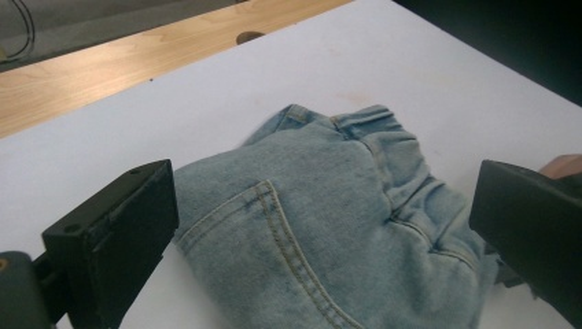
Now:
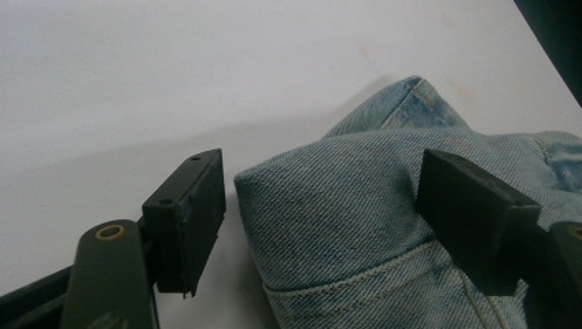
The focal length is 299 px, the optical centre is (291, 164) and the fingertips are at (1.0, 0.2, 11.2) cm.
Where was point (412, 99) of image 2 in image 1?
[287, 120]
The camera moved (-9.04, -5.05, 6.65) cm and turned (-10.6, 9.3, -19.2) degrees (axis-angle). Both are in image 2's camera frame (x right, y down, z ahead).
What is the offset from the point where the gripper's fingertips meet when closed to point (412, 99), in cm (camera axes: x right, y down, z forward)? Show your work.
In image 1: (287, 120)
Lens distortion: small
Without the rotation = (287, 120) rotated by (10.6, -9.3, 19.2) degrees = (263, 54)
Disparity in x = 263 − 412 = -149 px
Pixels from centre = 263 − 291 = -28 px
Depth = (focal length × move right − pixels from centre × move ahead) ÷ disparity = (299 × (-9.04) − (-28) × 6.65) ÷ (-149) = (-2702.96 − (-186.2)) ÷ (-149) = -2516.76 ÷ (-149) = 16.9 cm
Right of the camera = (x − centre x) × depth ÷ focal length = (412 − 291) × 16.9 ÷ 299 = 6.8 cm
Down from the camera = (y − centre y) × depth ÷ focal length = (99 − 164) × 16.9 ÷ 299 = -3.7 cm
From the fingertips = (right, down, depth) − fingertips = (6.8, -3.7, 16.9) − (1.0, 0.2, 11.2) = (5.8, -3.9, 5.7) cm
If I closed now, would that point be between the fingertips? no
